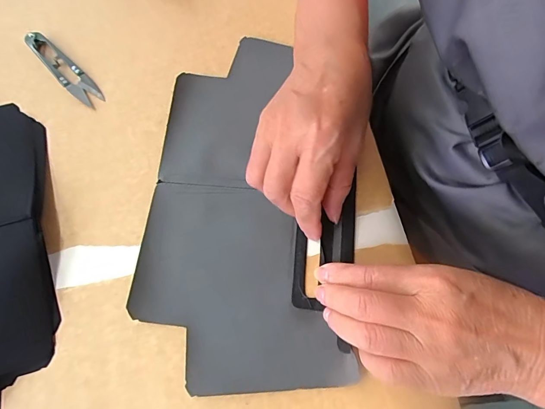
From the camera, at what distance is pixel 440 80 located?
29.3 cm

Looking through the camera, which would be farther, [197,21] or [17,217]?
[197,21]

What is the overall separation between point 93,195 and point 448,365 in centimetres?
28.7

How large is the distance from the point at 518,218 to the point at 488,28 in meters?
0.146

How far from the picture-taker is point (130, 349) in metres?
0.254

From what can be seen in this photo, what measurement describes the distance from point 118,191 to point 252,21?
8.19 inches

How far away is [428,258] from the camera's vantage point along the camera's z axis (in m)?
0.319

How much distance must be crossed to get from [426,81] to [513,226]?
14.4 cm

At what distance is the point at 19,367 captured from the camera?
0.810 feet

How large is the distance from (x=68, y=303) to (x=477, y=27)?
1.080ft

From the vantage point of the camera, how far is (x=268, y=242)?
0.271m

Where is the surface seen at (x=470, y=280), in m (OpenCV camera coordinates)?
(0.121, 0.046, 0.211)

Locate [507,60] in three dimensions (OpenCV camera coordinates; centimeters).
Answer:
(12.5, -7.6, 18.3)

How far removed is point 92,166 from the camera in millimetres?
298

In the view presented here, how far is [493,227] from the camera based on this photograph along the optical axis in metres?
0.269

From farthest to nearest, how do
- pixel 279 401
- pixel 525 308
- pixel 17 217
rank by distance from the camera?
pixel 17 217, pixel 279 401, pixel 525 308

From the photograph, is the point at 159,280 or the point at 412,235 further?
the point at 412,235

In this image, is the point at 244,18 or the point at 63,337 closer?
the point at 63,337

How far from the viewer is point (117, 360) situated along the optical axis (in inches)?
9.96

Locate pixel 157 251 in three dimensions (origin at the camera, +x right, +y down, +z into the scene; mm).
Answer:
(-89, 36, 269)

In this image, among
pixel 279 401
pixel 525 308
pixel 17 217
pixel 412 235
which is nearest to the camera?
pixel 525 308

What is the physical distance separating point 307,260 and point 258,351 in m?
0.076

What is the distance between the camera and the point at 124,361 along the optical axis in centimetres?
25.2
